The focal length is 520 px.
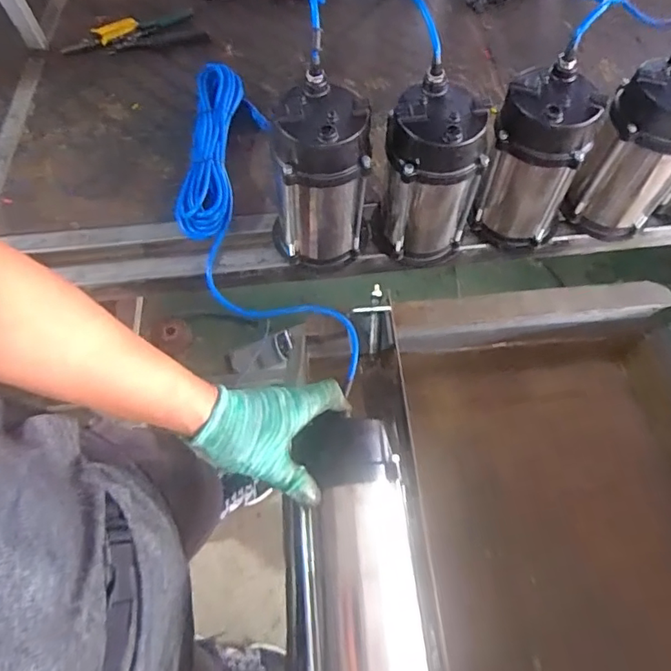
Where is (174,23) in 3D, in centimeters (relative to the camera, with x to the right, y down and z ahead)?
(-34.7, -67.4, 101.0)

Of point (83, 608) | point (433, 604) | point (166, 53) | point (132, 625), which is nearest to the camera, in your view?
point (83, 608)

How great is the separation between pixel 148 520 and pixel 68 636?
0.148m

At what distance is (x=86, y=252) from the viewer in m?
0.777

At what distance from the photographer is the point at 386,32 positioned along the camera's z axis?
953 millimetres

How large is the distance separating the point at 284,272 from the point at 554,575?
0.559m

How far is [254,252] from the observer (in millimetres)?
760

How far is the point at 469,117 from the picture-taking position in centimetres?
54.7

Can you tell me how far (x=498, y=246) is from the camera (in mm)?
766

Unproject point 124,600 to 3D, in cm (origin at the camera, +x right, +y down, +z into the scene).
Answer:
(-15.2, 18.3, 43.7)

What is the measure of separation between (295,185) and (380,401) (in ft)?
0.919

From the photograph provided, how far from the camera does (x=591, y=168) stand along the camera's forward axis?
2.316 feet

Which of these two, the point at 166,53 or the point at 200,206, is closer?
the point at 200,206

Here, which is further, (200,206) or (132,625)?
(200,206)

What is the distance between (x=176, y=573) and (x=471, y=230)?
1.859ft

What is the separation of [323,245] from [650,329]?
1.692 feet

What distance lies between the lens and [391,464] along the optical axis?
1.806ft

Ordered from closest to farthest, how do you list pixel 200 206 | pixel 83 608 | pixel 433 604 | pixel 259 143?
pixel 83 608 → pixel 433 604 → pixel 200 206 → pixel 259 143

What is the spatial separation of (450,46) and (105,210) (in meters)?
0.791

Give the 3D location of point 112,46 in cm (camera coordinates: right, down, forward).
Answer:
(-44.2, -57.8, 94.6)

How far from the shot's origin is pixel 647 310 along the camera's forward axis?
0.738 m

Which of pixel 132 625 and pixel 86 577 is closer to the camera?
pixel 86 577

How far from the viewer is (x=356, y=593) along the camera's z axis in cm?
50.8
